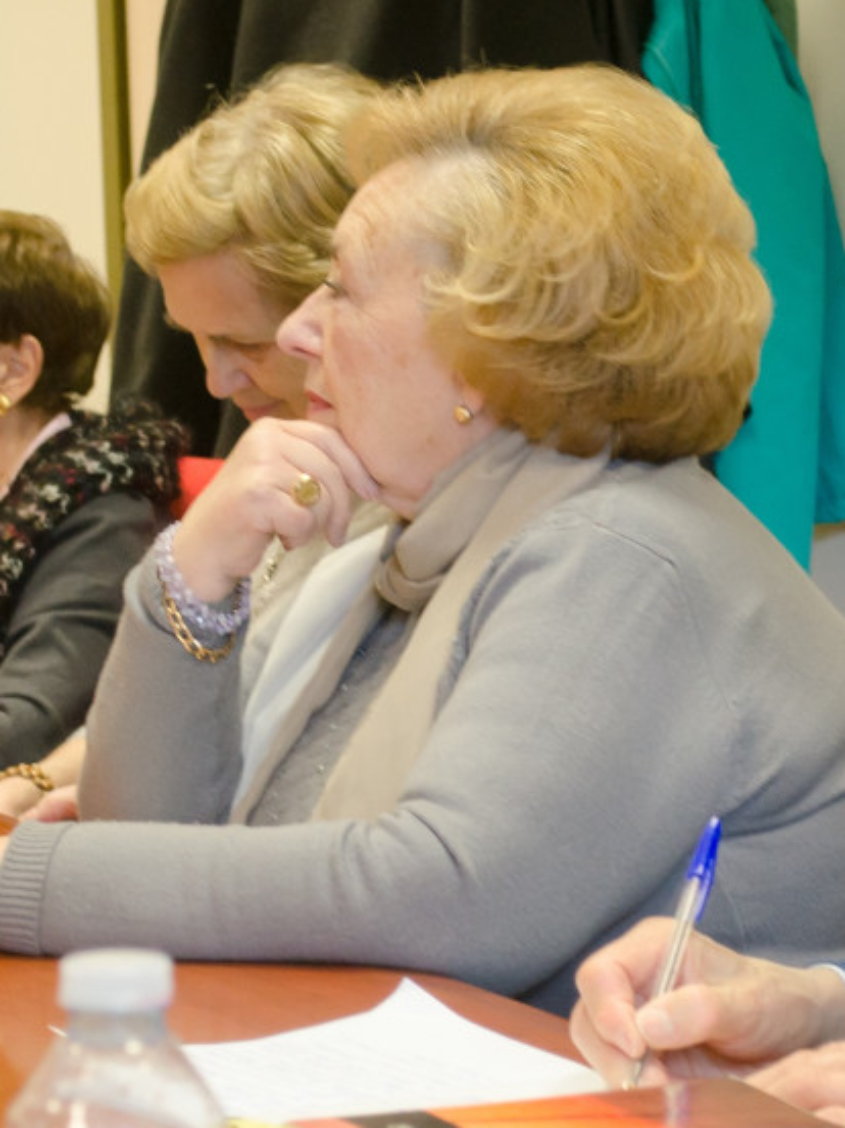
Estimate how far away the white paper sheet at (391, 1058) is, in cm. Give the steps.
Edges: (217, 1100), (583, 1065)
Real span ≈ 19.7 cm
Span in the image = sqrt((583 - 217)^2 + (1100 - 1065)^2) = 368 px
Focal length ≈ 2280 px
Distance = focal length * real span / span in the image = 2280 * 19.7 / 368 = 122.1 cm
